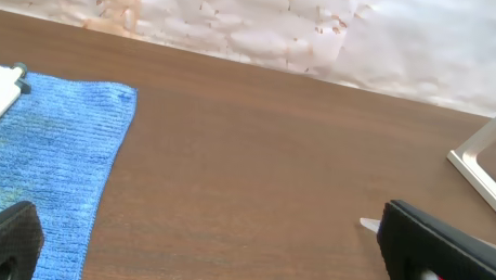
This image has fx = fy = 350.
Is the cloth located at 41,157 leftward or rightward of the gripper? -> Left.
What is the depth gap between the gripper fingertips and the cloth located at 41,157, along the approach direction only? -> 7.1 inches.
